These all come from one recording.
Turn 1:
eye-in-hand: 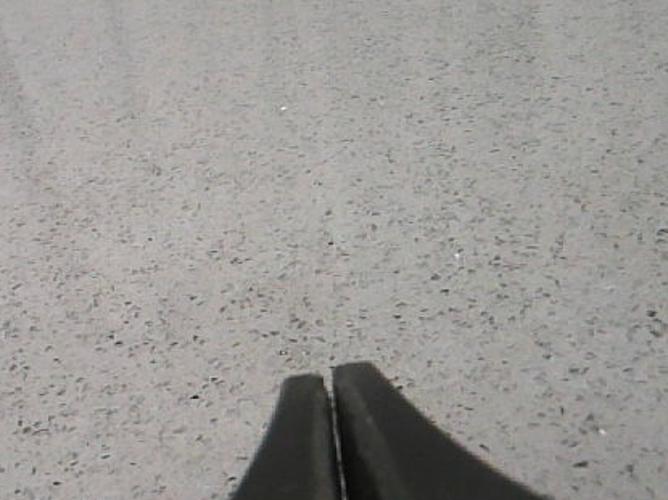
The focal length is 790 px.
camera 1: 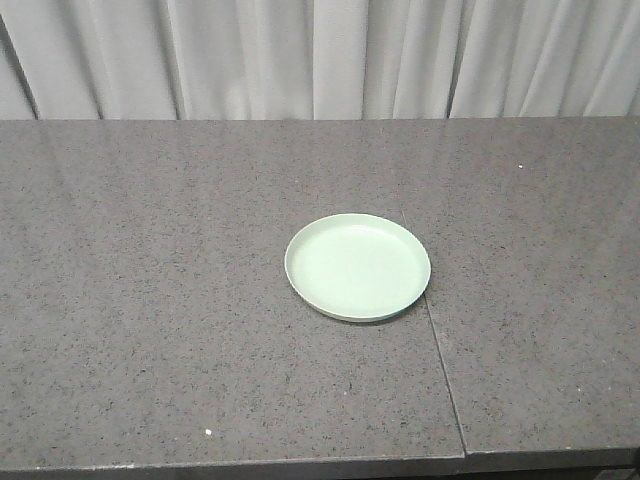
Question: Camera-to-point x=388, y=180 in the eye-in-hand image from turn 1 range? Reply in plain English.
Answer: 29.6 cm or so.

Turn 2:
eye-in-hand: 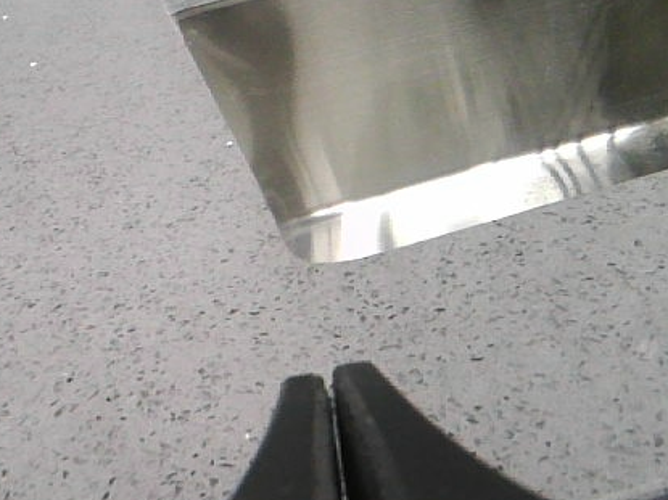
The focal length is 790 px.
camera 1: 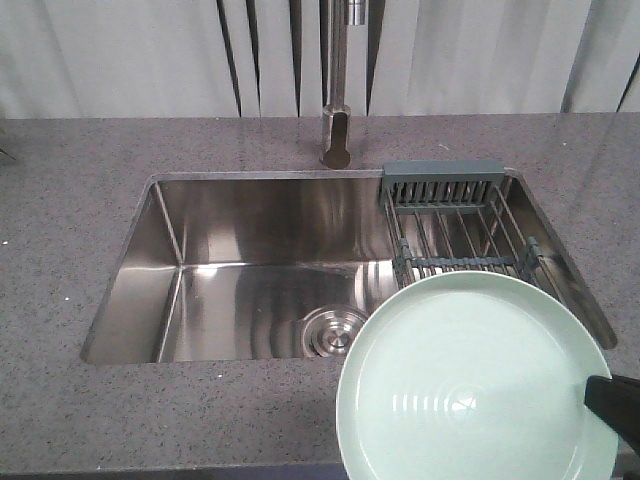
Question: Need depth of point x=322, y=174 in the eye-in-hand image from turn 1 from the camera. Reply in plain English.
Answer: Depth: 30.5 cm.

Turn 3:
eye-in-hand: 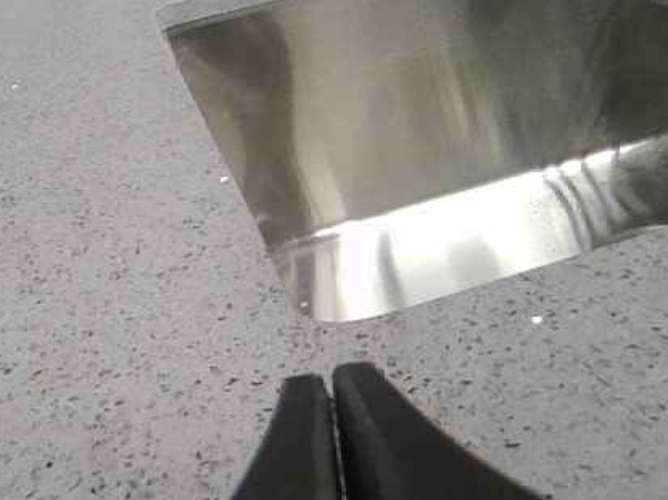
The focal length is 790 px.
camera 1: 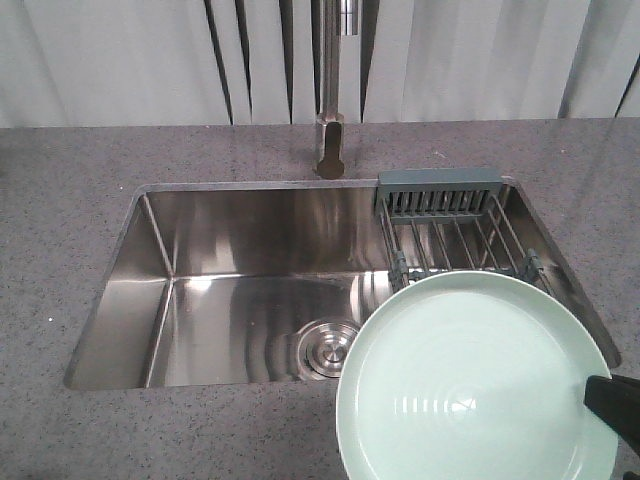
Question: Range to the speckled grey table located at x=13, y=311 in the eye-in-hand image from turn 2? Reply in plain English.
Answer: 25.6 cm.

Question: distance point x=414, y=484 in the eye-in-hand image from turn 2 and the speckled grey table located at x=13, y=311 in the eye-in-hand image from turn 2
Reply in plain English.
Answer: My estimate is 20.9 cm.

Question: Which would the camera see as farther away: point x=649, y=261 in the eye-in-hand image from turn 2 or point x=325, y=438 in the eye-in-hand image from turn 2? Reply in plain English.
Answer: Point x=649, y=261 in the eye-in-hand image from turn 2 is further.

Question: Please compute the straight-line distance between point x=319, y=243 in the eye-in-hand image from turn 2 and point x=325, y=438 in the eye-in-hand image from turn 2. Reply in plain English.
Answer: Somewhere around 53.0 cm.

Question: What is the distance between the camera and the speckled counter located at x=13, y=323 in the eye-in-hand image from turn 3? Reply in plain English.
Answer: Roughly 24.9 cm.

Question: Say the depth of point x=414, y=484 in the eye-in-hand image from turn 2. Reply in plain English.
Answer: About 8.2 cm.

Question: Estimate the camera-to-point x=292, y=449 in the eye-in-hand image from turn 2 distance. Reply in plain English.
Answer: Roughly 9.7 cm from the viewpoint.

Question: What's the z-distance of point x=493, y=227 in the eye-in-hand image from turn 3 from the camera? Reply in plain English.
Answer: 62.4 cm from the camera.

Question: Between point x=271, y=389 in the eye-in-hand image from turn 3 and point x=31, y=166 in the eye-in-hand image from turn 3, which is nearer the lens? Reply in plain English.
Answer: It looks like point x=271, y=389 in the eye-in-hand image from turn 3 is nearer.

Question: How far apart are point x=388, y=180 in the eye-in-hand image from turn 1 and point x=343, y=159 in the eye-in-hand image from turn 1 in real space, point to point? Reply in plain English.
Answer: roughly 2.5 cm

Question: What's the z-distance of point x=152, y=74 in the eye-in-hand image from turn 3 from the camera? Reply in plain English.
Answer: 41.2 cm.

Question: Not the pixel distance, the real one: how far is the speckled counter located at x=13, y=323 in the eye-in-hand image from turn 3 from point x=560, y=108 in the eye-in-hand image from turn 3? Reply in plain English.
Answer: Estimated: 50.1 cm.

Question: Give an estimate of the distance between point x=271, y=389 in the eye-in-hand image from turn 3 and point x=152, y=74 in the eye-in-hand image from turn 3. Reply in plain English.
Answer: ~24.9 cm

